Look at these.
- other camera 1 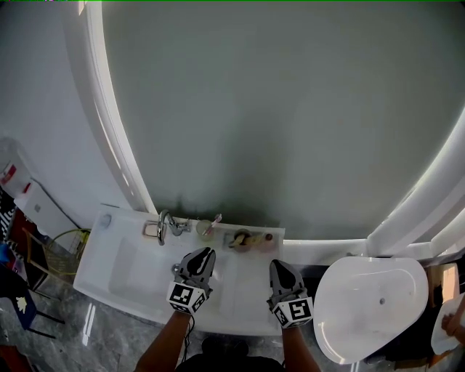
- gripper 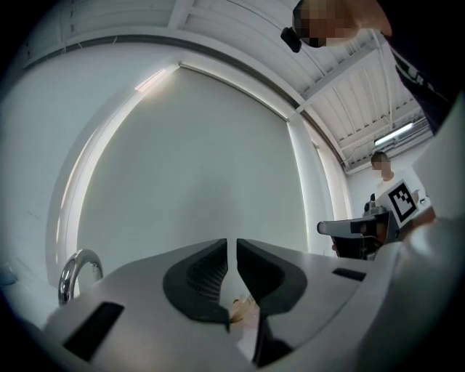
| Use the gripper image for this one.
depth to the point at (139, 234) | 325 mm |
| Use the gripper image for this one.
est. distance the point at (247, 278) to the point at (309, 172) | 1344 mm |
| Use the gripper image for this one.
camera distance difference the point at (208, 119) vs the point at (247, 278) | 599 mm |
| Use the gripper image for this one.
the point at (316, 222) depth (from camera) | 907 mm |
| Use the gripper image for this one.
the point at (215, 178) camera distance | 574 mm |
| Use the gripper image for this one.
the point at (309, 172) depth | 1100 mm |
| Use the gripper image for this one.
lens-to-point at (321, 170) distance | 1126 mm |
